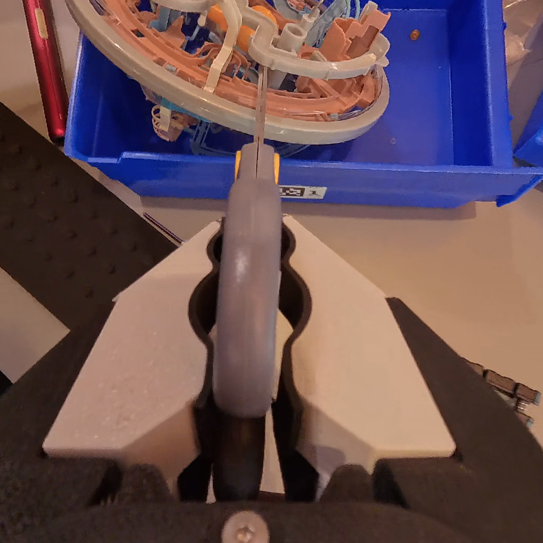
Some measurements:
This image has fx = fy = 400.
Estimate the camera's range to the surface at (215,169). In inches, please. Close to 10.0in.
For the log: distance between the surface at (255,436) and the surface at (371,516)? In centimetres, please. I get 2.7cm.
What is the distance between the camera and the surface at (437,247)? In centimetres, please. I'd estimate 33.0cm.
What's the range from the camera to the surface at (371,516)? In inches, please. That's 2.1in.
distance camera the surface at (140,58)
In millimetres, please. I'd estimate 191mm.
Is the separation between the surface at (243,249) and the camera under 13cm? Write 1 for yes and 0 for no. 1
